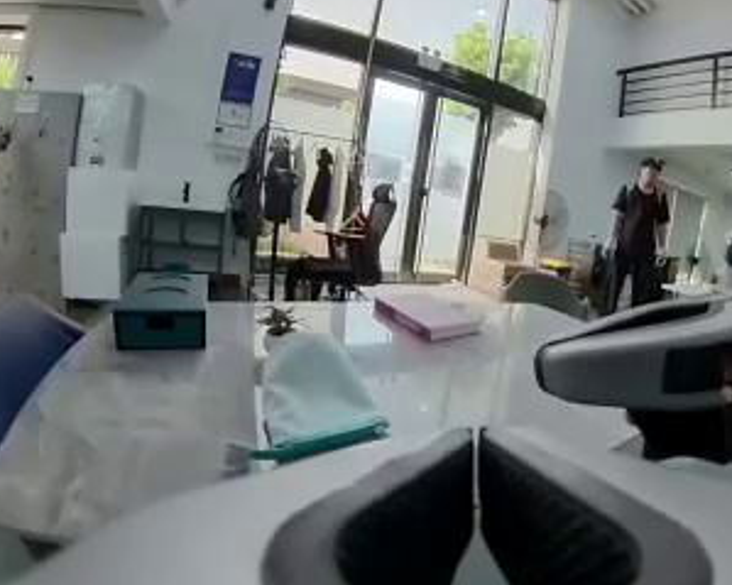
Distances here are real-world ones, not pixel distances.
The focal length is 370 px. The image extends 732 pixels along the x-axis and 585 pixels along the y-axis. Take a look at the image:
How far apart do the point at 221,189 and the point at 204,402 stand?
3.101m

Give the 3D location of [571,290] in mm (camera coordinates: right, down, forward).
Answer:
(926, 5, 1501)

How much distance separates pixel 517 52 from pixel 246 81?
3303 mm

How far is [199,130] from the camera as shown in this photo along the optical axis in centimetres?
303.7

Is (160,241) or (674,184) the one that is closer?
(160,241)

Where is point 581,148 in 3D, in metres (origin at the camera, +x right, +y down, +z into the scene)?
(2.820, -1.943, 4.102)

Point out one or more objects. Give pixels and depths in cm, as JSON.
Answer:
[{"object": "pouch", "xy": [312, 395], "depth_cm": 48.8}]

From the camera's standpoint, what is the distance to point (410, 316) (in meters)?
0.817

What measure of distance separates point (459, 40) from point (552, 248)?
2830mm

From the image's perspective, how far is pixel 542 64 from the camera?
395.3 cm

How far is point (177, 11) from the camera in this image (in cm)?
266.9

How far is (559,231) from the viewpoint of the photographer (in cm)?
417.9

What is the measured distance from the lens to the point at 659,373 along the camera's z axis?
4.34 inches

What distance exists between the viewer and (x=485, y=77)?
12.422 ft

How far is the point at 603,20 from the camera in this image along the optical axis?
3.662 meters

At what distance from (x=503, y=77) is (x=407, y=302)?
4272mm

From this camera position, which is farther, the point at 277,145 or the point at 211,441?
the point at 277,145

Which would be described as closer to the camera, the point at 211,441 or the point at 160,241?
the point at 211,441
